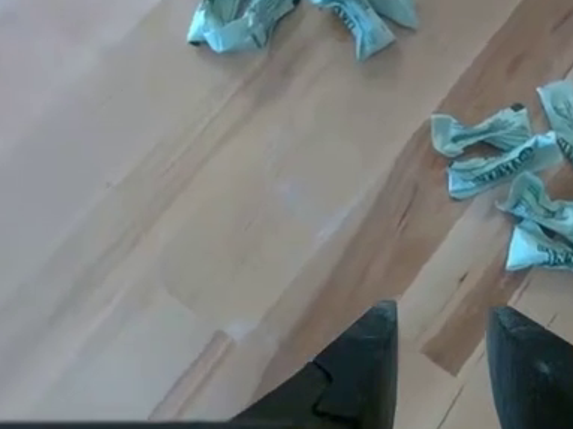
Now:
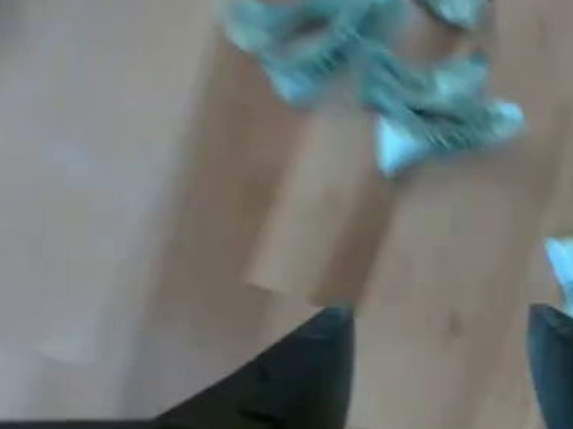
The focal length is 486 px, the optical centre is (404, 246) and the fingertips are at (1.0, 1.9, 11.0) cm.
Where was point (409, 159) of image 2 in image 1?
[527, 262]
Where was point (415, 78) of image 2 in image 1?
[549, 204]
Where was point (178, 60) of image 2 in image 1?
[386, 144]
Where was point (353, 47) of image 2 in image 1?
[513, 169]
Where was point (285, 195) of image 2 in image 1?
[431, 261]
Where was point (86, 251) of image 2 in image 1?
[273, 259]
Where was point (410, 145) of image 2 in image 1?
[531, 252]
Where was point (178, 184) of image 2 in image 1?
[356, 229]
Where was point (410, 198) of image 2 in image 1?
[519, 293]
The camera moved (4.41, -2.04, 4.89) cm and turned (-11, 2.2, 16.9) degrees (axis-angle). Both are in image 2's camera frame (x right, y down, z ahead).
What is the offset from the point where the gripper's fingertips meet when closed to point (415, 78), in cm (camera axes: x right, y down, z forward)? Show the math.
Match in image 1: (549, 204)
Lens distortion: small
Corrected for the turn = (549, 204) rotated by (11, -2.2, -16.9) degrees = (502, 70)
Disparity in x = 502 - 415 = 87 px
Pixels from centre = 502 - 404 = 98 px
Depth = (focal length × move right - pixels from centre × move ahead) / disparity = (486 × 4.41 - 98 × 4.89) / 87 = (2143.26 - 479.22) / 87 = 1664.04 / 87 = 19.1 cm
Right of the camera = (x - centre x) × depth / focal length = (415 - 404) × 19.1 / 486 = 0.4 cm
Down from the camera = (y - centre y) × depth / focal length = (78 - 246) × 19.1 / 486 = -6.6 cm
Offset = (right, down, depth) - fingertips = (0.4, -6.6, 19.1) - (1.0, 1.9, 11.0) = (-0.6, -8.5, 8.1) cm
Between the fingers? no
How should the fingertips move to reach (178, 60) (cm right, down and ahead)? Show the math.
Match in image 1: (386, 144)
Lens distortion: small
Corrected for the turn = (386, 144) rotated by (11, -2.2, -16.9) degrees = (321, 55)
Disparity in x = 321 - 178 = 143 px
Pixels from centre = 321 - 404 = -83 px
Depth = (focal length × move right - pixels from centre × move ahead) / disparity = (486 × 4.41 - (-83) × 4.89) / 143 = (2143.26 - (-405.87)) / 143 = 2549.13 / 143 = 17.8 cm
Right of the camera ≈ -8.4 cm
Down from the camera ≈ -6.9 cm
Offset = (right, down, depth) - fingertips = (-8.4, -6.9, 17.8) - (1.0, 1.9, 11.0) = (-9.4, -8.8, 6.8) cm
Between the fingers? no
